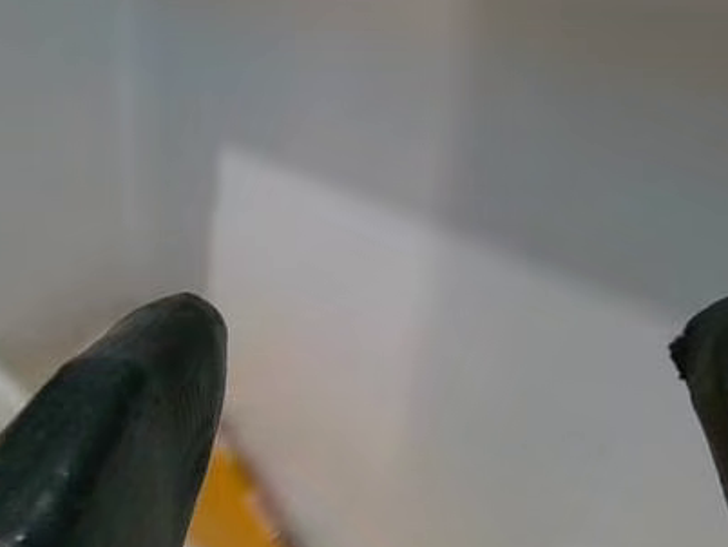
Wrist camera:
Q: So how far away from us is pixel (129,341) in this picture?
A: around 8.0 centimeters
Q: What's the straight distance from pixel (453,22) over to pixel (136,86)?
A: around 17.1 centimeters
Q: From where this photo was taken, how far away is pixel (453,22)?
A: around 22.0 centimeters
Q: I'm trying to figure out how much farther back pixel (381,221) is than pixel (488,93). Any idea?
A: around 4.1 centimeters
